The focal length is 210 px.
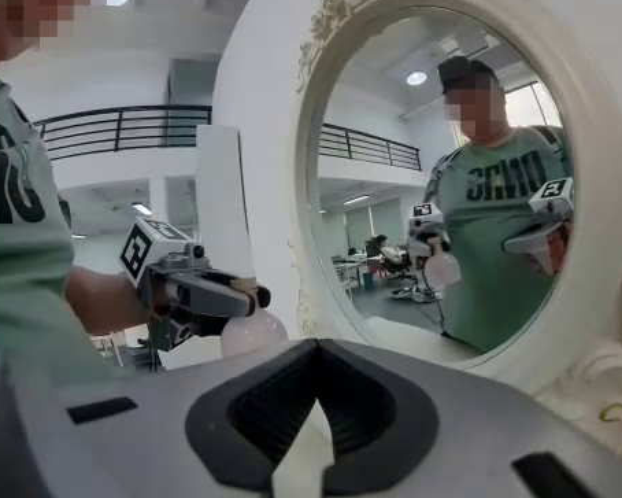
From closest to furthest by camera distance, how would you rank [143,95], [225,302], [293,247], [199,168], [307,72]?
[225,302] → [307,72] → [293,247] → [199,168] → [143,95]

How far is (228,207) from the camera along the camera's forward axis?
3.697 feet

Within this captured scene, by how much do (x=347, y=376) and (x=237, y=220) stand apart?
1173mm

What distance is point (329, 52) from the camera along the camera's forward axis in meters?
0.31

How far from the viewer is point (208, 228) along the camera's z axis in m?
1.08

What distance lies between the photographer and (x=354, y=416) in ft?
0.26

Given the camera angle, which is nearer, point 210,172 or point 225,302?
point 225,302

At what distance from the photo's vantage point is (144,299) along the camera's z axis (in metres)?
0.20

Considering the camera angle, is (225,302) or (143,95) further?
(143,95)

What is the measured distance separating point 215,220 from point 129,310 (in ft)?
3.12

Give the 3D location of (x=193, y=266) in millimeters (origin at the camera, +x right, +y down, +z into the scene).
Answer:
(-155, 24, 255)

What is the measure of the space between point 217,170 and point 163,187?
240.1cm

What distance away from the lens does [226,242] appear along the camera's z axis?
44.25 inches

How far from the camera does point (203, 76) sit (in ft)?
10.34

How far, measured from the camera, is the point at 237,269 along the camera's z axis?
1.15 meters

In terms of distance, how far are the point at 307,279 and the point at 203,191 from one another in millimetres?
918

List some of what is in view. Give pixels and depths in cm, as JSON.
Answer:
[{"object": "bottle", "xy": [252, 334], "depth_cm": 20.8}]

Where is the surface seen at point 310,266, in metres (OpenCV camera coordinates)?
(-0.002, 0.041, 0.477)
